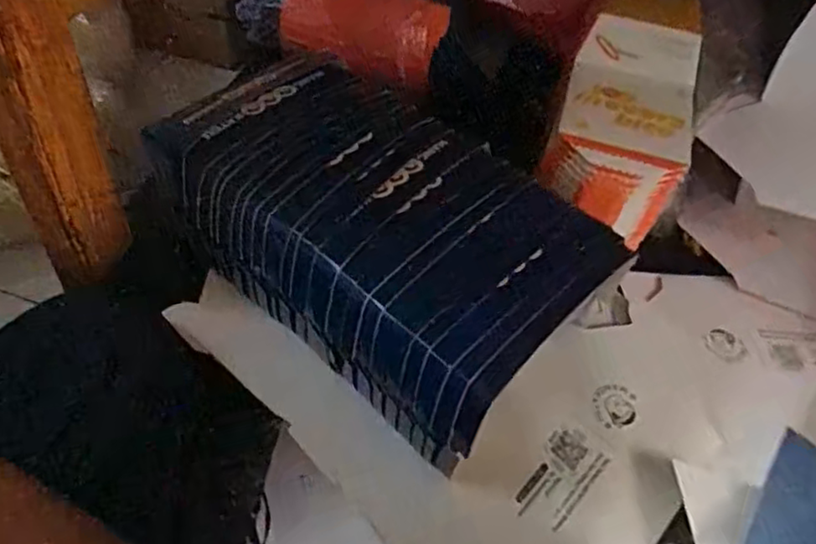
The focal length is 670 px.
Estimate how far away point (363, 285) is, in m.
0.47
